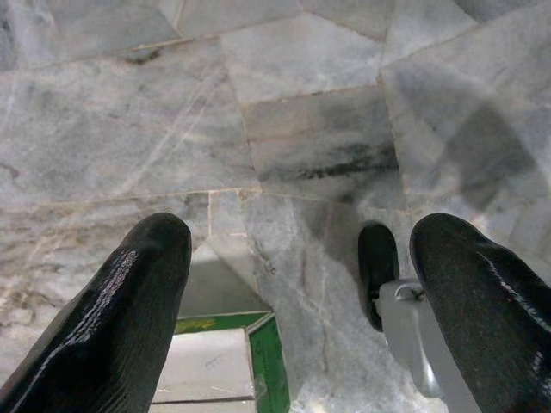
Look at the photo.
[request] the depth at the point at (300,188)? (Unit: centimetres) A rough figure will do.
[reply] Roughly 67 cm.
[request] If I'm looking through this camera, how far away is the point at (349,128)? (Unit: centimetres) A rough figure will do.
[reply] Roughly 65 cm.
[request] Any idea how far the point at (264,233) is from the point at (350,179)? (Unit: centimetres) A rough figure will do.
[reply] Roughly 19 cm.
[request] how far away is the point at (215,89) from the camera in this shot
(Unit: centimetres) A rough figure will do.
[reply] Roughly 69 cm.
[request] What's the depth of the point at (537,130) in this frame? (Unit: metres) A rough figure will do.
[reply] Roughly 0.60 m.
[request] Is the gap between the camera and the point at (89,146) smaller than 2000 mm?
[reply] Yes.
